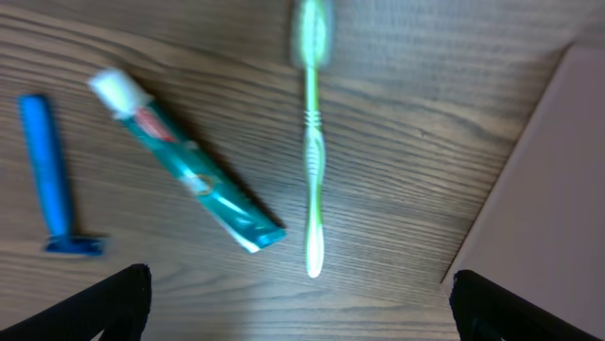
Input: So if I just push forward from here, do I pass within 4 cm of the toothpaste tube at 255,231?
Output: nope
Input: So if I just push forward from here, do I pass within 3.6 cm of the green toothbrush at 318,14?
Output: nope
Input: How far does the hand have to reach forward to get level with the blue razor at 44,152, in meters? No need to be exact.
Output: Close to 0.10 m.
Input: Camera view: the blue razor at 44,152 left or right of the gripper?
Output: Confirmed: left.
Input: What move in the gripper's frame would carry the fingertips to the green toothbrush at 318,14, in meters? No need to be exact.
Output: It's 0.01 m to the right, 0.08 m up and 0.09 m forward.
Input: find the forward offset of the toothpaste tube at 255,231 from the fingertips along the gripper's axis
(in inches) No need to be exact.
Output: Estimated 4 in.
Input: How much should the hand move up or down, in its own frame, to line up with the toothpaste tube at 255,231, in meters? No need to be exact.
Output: The up/down offset of the toothpaste tube at 255,231 from the tool axis, in the gripper frame, is 0.06 m down.
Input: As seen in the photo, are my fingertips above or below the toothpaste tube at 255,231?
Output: The fingertips appear below the toothpaste tube at 255,231 in the photo.
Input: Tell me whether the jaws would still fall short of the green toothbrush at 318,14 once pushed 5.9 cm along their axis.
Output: yep
